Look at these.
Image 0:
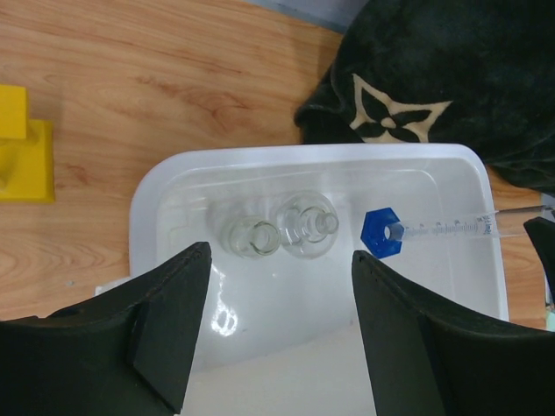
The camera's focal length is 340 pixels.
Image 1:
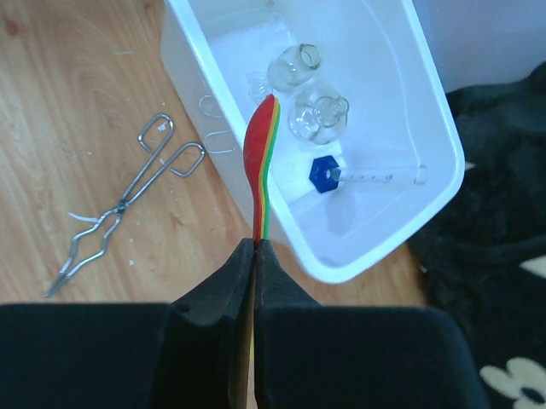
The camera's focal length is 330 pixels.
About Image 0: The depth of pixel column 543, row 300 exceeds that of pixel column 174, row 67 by 275 mm.
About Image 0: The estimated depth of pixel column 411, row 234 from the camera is 347 mm.
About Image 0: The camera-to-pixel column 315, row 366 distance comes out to 435 mm.
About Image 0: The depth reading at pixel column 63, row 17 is 345 mm.
